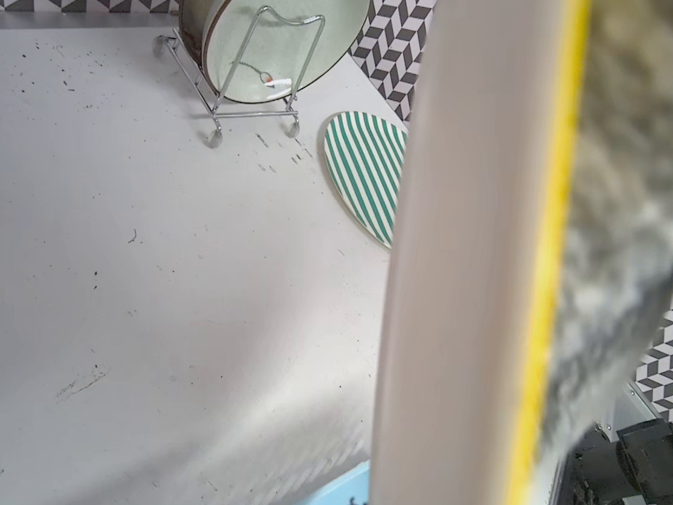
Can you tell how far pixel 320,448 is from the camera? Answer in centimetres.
34
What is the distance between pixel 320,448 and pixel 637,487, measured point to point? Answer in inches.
15
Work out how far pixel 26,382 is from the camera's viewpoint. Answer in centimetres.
26
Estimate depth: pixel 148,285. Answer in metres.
0.34
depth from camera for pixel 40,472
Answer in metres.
0.24
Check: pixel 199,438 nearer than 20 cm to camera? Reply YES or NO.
NO
